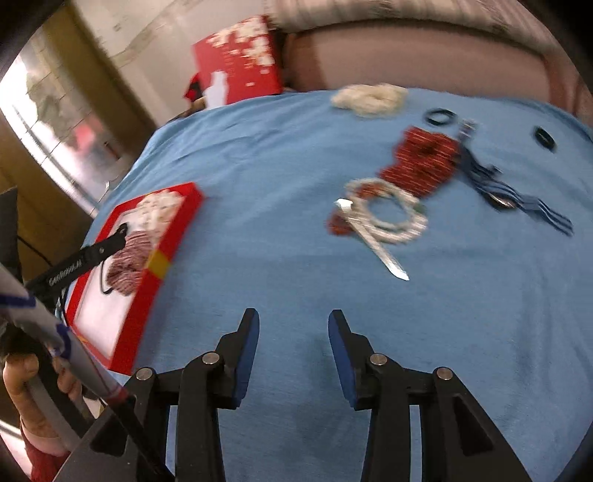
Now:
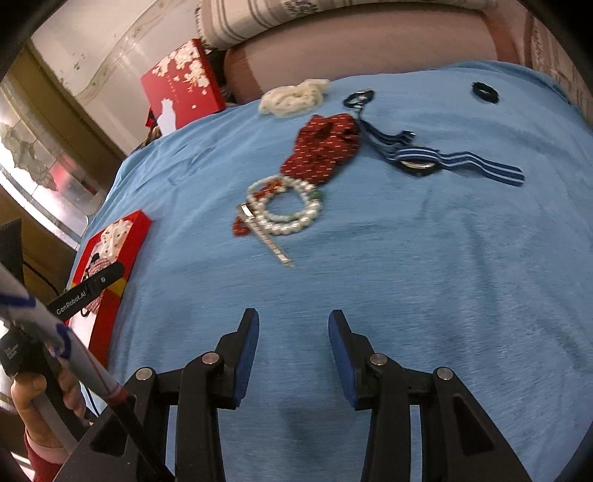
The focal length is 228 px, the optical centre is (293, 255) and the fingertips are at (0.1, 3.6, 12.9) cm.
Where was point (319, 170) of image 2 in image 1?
[423, 185]
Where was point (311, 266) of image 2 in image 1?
[424, 282]
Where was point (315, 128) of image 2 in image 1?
[421, 141]
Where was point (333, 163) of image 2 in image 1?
[437, 182]
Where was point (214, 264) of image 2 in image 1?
[307, 262]
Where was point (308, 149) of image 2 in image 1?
[413, 161]
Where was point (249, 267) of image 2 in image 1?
[352, 271]
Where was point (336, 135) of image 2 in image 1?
[441, 154]
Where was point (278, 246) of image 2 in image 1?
[389, 255]
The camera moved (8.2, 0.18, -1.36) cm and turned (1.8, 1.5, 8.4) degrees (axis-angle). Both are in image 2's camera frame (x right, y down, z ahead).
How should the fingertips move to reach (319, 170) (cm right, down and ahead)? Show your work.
Same point in image 1: (423, 185)
Lens distortion: too large to triangulate
Depth by eye ≈ 20.1 cm
Right of the camera ≈ 2.4 cm
Down from the camera ≈ -7.9 cm
Offset = (right, down, depth) − fingertips = (2.4, -7.9, 20.1) − (0.1, 3.6, 12.9) = (2.3, -11.5, 7.2) cm
Between the fingers? no
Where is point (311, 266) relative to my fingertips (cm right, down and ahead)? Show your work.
Same point in image 1: (424, 282)
Lens distortion: too large to triangulate
Depth by eye ≈ 16.4 cm
Right of the camera = (x − centre x) × depth / focal length = (311 − 293) × 16.4 / 228 = 1.3 cm
Down from the camera = (y − centre y) × depth / focal length = (266 − 255) × 16.4 / 228 = 0.8 cm
Offset = (right, down, depth) − fingertips = (1.3, 0.8, 16.4) − (0.1, 3.6, 12.9) = (1.2, -2.8, 3.5) cm
Between the fingers? no
